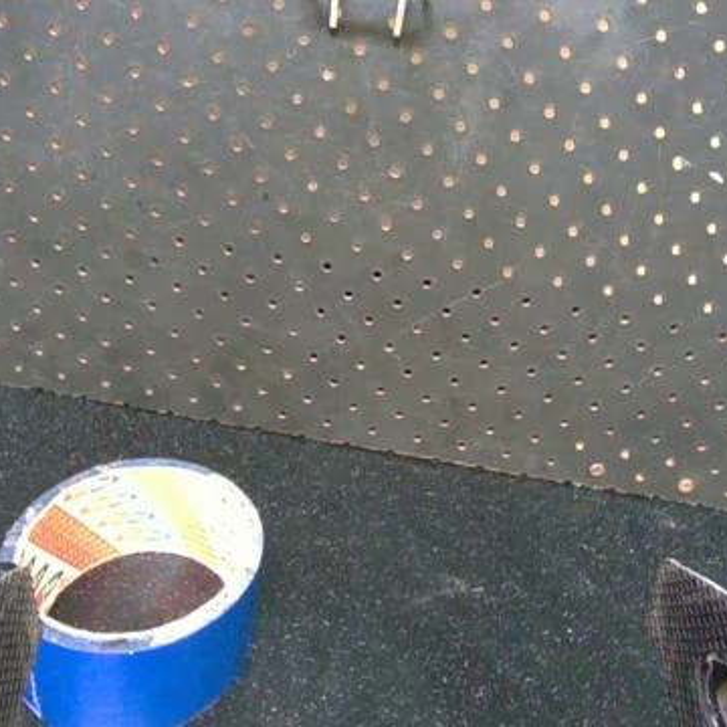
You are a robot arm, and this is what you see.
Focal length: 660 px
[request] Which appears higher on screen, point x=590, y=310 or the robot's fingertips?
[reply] In the photo, point x=590, y=310 appears higher than the robot's fingertips.
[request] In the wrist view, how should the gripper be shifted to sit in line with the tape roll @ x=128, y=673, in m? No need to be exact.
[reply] 0.07 metres left and 0.10 metres down, then it's aligned.
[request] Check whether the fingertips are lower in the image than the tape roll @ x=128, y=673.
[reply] No.
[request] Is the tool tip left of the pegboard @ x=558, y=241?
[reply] Yes
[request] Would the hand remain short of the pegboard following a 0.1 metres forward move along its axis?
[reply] Yes
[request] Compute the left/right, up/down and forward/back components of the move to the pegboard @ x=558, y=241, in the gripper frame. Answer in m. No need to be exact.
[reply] The fingertips will meet the pegboard @ x=558, y=241 after a gripper-frame move of 0.10 metres right, 0.02 metres down and 0.24 metres forward.
